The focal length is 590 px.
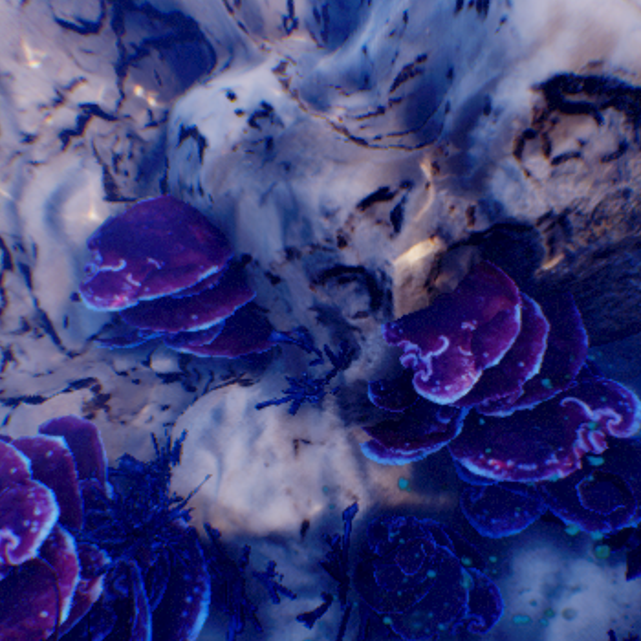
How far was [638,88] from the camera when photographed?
2.71 meters

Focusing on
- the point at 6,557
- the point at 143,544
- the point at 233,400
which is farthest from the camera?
the point at 233,400

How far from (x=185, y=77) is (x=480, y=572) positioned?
160 inches

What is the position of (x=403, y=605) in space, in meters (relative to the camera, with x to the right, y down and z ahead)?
(0.47, 1.60, 3.06)

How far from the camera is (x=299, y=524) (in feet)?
11.1

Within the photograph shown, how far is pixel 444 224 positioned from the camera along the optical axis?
3.02 meters

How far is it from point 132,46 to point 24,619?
3751mm

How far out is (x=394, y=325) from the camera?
3245 mm

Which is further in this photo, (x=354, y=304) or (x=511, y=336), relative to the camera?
(x=354, y=304)

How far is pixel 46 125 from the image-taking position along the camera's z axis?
4.44 meters

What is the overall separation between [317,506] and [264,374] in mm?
977

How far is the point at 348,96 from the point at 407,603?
300 centimetres

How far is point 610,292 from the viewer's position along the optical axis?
3.40 metres

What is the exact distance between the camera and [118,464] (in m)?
4.06

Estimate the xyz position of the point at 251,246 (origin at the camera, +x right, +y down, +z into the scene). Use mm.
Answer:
(-364, -392, 3478)

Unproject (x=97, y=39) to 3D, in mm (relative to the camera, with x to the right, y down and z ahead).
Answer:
(-1456, -1847, 4503)

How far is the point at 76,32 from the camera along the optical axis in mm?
4447

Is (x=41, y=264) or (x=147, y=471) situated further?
(x=41, y=264)

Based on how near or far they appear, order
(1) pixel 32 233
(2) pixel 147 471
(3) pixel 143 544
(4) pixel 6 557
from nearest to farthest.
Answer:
(4) pixel 6 557 → (3) pixel 143 544 → (2) pixel 147 471 → (1) pixel 32 233

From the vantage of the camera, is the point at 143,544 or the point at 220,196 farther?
the point at 220,196

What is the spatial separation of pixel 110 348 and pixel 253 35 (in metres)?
2.45

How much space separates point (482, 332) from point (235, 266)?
1587 millimetres

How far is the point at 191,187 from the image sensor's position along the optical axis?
12.7 ft
